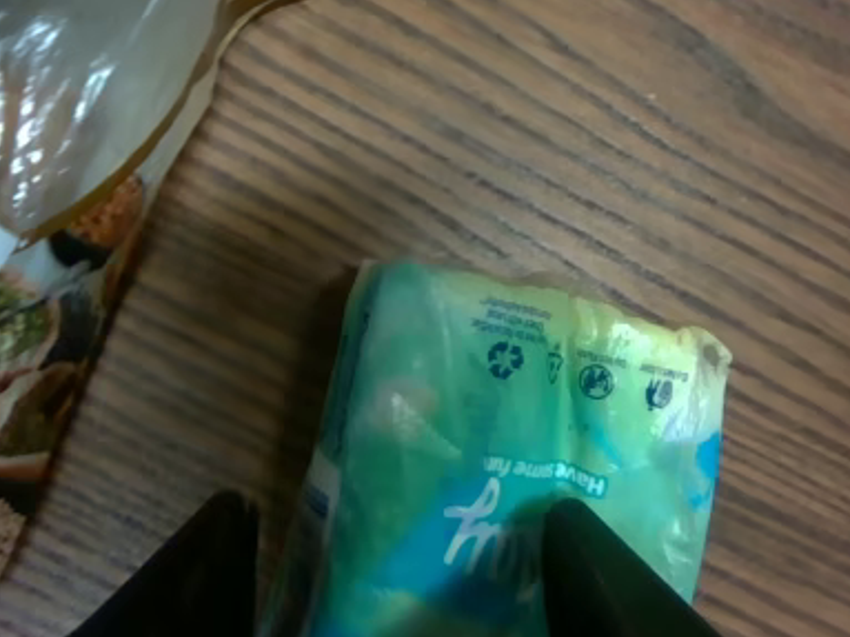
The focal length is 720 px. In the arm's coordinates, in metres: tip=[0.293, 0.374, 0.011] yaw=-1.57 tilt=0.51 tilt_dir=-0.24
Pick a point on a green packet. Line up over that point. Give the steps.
Green packet: pixel (518, 398)
Where the gripper would land: (418, 533)
Offset right in the image ≈ 0.011 m
Offset up in the image ≈ 0.019 m
Image right, in the arm's axes = (cos(yaw), sin(yaw)) = (cos(-1.57), sin(-1.57)) = (0.001, -1.000)
Image up, in the arm's axes = (-sin(yaw), cos(yaw)) = (1.000, 0.001)
Move = offset right × image right + offset up × image up = 0.011 × (0.001, -1.000) + 0.019 × (1.000, 0.001) = (0.019, -0.011) m
New position = tip + move = (0.293, 0.374) + (0.019, -0.011) = (0.312, 0.363) m
Distance to move = √(0.019² + (-0.011)²) = 0.022 m
Lined up before moving (within 0.02 m)? 0.022 ≥ 0.02, so no
